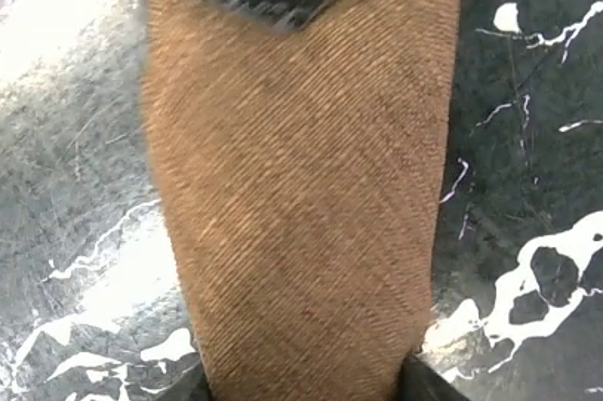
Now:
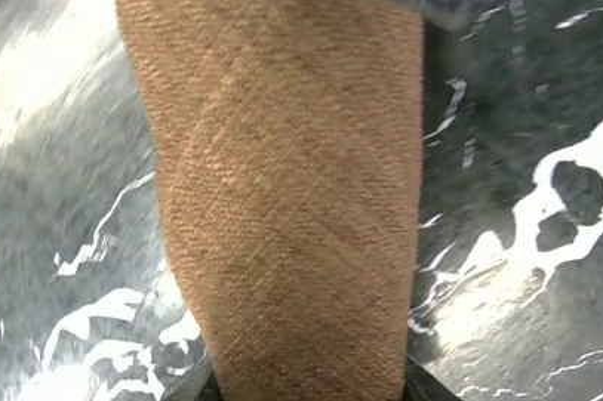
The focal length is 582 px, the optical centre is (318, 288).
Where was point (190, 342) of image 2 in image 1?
[170, 363]
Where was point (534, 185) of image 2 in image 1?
[516, 264]
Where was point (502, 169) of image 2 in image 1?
[491, 245]
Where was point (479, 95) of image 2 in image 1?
[479, 177]
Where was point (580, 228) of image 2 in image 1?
[550, 308]
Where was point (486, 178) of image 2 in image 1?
[476, 251]
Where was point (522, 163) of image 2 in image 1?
[510, 243]
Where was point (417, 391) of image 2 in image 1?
on the gripper
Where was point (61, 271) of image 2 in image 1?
[54, 275]
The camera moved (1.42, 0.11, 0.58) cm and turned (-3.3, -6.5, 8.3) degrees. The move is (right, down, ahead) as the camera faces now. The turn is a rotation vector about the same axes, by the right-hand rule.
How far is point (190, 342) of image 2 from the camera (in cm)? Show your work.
Match in image 1: (170, 363)
Lens distortion: small
Without the rotation = (170, 363) rotated by (3.3, 6.5, -8.3) degrees = (249, 343)
Parallax in x = 249 - 190 = 59 px
Pixels from centre = 249 - 318 = -69 px
Depth = (focal length * move right - pixels from centre * move ahead) / parallax = (582 * 1.42 - (-69) * 0.58) / 59 = (826.44 - (-40.02)) / 59 = 866.46 / 59 = 14.7 cm
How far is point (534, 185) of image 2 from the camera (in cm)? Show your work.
Match in image 1: (516, 264)
Lens distortion: small
Without the rotation = (516, 264) rotated by (3.3, 6.5, -8.3) degrees = (586, 194)
Parallax in x = 586 - 534 = 52 px
Pixels from centre = 586 - 318 = 268 px
Depth = (focal length * move right - pixels from centre * move ahead) / parallax = (582 * 1.42 - 268 * 0.58) / 52 = (826.44 - 155.44) / 52 = 671 / 52 = 12.9 cm
